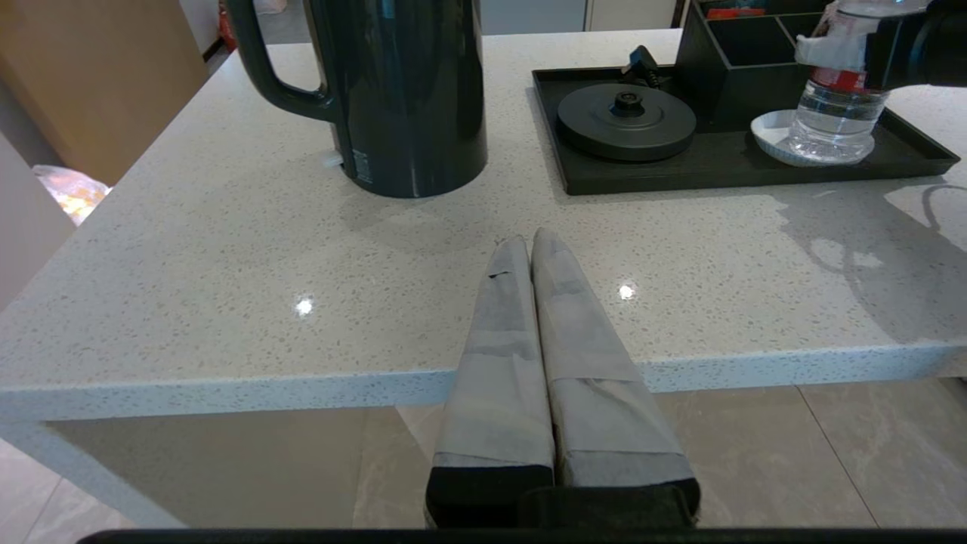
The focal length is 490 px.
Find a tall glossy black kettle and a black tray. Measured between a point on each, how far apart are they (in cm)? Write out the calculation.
Tall glossy black kettle: pixel (397, 99), depth ≈ 36.6 cm
Black tray: pixel (723, 161), depth ≈ 46.8 cm
Difference in the image plane ≈ 29.5 cm
Depth difference = 46.8 − 36.6 = 10.2 cm
Total distance = √(difference in the image plane² + depth difference²) = √(29.5² + 10.2²) = 31.2 cm
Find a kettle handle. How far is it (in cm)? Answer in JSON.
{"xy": [304, 103], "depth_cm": 35.7}
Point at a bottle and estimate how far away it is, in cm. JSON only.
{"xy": [841, 106], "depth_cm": 42.0}
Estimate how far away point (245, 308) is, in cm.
35.1
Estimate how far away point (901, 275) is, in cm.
36.2
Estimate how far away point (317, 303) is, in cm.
35.3
